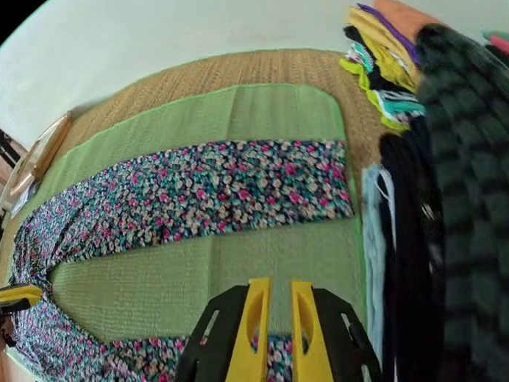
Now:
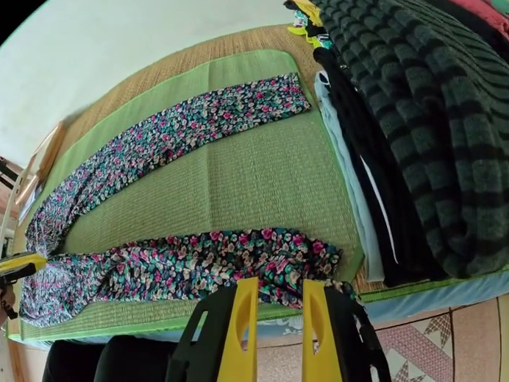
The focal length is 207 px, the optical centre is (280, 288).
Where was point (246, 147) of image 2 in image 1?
[260, 260]
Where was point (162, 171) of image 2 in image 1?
[155, 253]
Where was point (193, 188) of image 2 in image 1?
[190, 301]
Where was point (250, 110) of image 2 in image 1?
[274, 194]
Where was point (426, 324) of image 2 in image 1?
out of view
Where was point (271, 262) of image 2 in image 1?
out of view
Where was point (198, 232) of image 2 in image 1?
hidden
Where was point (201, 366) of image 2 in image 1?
on the gripper
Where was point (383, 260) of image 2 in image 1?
out of view
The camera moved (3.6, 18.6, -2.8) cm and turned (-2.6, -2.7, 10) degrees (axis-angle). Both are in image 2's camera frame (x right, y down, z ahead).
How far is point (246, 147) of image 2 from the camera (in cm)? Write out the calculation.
Same point in image 1: (260, 260)
Lens distortion: too large to triangulate
Estimated depth ≈ 29.2 cm
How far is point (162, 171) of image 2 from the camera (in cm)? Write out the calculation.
Same point in image 1: (155, 253)
Lens distortion: too large to triangulate
Estimated depth ≈ 31.4 cm
